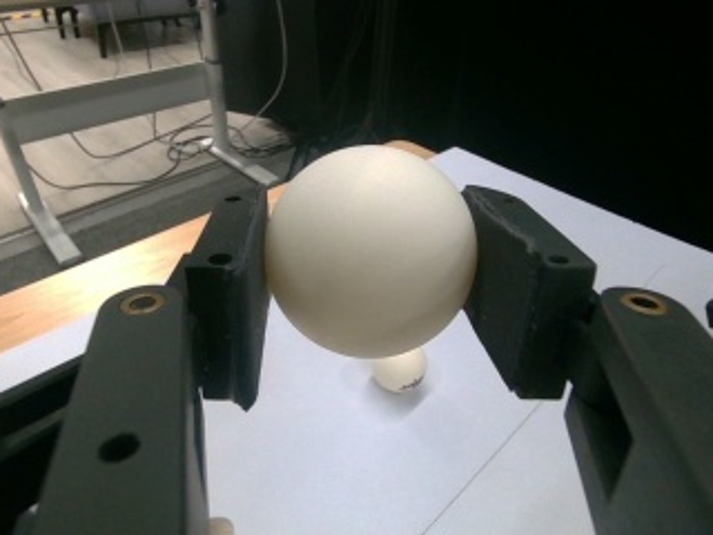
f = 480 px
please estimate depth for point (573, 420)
83 mm

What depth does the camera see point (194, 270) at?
79 mm

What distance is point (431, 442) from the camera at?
323 mm

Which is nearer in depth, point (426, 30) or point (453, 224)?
point (453, 224)

